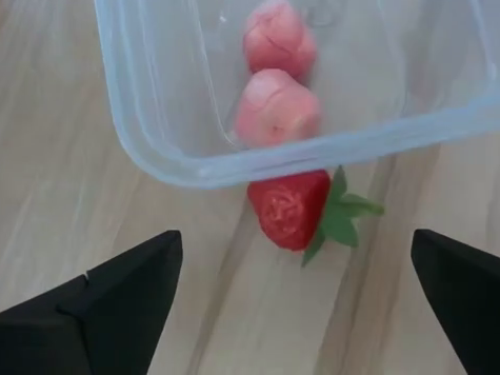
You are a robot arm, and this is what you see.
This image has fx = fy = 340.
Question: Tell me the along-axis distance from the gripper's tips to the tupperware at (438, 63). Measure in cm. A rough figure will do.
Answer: 6 cm

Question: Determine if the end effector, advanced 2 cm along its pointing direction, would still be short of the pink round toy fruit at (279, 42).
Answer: yes

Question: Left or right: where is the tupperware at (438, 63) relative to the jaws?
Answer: right

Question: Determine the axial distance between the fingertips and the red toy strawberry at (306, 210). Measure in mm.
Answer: 7 mm

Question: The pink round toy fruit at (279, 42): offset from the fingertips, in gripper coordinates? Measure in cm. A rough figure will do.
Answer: left by 1 cm, up by 6 cm, forward by 4 cm

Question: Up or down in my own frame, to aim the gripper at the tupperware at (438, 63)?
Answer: up

